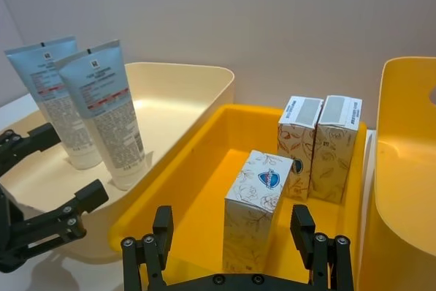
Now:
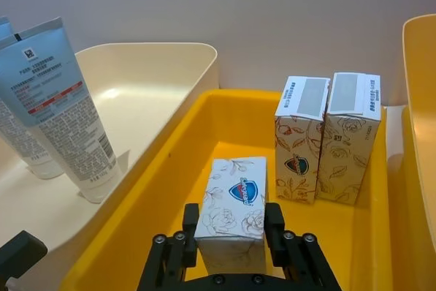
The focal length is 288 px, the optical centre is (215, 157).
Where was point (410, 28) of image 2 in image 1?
[389, 68]
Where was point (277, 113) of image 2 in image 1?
[280, 121]
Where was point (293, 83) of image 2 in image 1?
[295, 101]
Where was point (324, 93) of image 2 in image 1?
[318, 110]
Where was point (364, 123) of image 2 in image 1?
[346, 132]
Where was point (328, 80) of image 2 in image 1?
[321, 100]
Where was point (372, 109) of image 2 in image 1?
[352, 122]
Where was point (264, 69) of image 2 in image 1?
[273, 92]
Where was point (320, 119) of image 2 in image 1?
[313, 127]
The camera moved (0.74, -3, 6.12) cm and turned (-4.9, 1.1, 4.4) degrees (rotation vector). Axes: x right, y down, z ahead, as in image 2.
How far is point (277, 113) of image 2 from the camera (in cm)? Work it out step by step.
Same point in image 1: (280, 121)
Lens distortion: small
Corrected for the turn = (280, 121) rotated by (4.9, -1.1, -4.4) degrees = (271, 91)
Parallax in y = 91 - 113 = -22 px
Pixels from centre = 91 - 157 = -66 px
Depth = (focal length · move down - pixels from centre · move ahead) / parallax = (288 · (-3) - (-66) · 6.12) / (-22) = (-864 - (-403.92)) / (-22) = -460.08 / (-22) = 20.9 cm
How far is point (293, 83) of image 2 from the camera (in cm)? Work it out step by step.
Same point in image 1: (295, 101)
Lens distortion: small
Corrected for the turn = (295, 101) rotated by (4.9, -1.1, -4.4) degrees = (285, 69)
Parallax in y = 69 - 83 = -14 px
Pixels from centre = 69 - 157 = -88 px
Depth = (focal length · move down - pixels from centre · move ahead) / parallax = (288 · (-3) - (-88) · 6.12) / (-14) = (-864 - (-538.56)) / (-14) = -325.44 / (-14) = 23.2 cm
